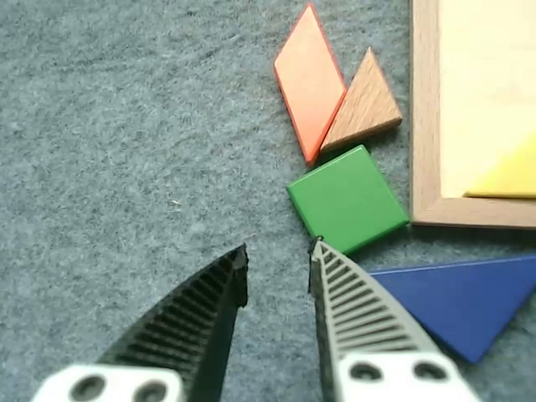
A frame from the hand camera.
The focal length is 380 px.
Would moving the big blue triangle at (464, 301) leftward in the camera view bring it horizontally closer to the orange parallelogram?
yes
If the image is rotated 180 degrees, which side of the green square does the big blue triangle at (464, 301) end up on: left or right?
left
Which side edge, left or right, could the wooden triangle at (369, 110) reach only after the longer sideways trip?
left
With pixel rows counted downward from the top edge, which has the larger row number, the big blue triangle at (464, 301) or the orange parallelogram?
the big blue triangle
